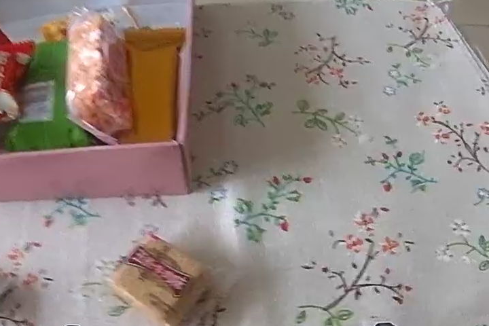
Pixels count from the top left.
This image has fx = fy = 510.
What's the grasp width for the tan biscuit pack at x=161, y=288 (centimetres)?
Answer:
4.3 centimeters.
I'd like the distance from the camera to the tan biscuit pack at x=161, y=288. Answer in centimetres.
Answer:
24.2 centimeters.
